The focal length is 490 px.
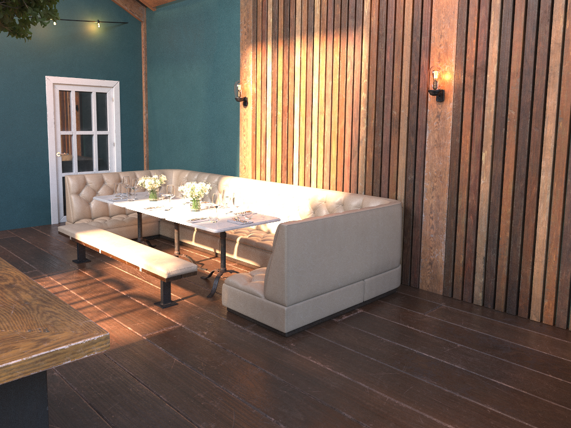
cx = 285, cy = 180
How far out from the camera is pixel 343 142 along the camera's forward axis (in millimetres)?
5307

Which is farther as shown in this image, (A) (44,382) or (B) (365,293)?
(B) (365,293)

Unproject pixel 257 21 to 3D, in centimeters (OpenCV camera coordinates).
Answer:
(-35, -198, 614)

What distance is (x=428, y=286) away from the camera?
185 inches

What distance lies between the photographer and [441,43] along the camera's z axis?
4.44 m

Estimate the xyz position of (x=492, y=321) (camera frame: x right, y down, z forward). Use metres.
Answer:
(1.68, 1.15, 4.00)

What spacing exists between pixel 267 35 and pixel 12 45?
12.1 ft

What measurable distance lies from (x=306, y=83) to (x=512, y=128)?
2.36m

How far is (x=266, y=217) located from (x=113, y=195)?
228 centimetres

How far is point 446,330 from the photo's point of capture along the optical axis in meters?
3.82

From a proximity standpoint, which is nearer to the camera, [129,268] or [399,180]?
[399,180]

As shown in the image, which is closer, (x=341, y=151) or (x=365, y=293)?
(x=365, y=293)

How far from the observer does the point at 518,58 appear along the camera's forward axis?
156 inches

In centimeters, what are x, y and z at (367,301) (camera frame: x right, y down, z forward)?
(72, 106, 434)

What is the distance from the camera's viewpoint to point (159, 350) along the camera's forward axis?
134 inches

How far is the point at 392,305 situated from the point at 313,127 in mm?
2210

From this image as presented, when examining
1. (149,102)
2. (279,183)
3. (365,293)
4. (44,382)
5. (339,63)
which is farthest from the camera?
(149,102)

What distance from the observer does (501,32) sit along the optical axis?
4093mm

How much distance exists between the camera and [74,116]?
24.9 feet

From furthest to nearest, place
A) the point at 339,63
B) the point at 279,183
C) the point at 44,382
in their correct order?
1. the point at 279,183
2. the point at 339,63
3. the point at 44,382

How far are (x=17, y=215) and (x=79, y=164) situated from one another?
1.17 metres

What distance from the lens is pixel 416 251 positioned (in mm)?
4766

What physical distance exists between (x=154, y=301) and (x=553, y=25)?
396 cm
